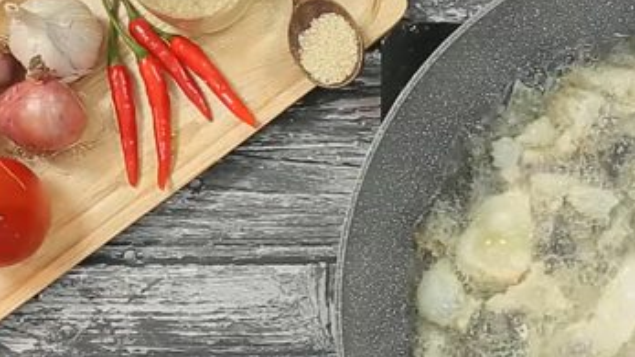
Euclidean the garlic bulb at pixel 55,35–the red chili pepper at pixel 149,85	4.9 cm.
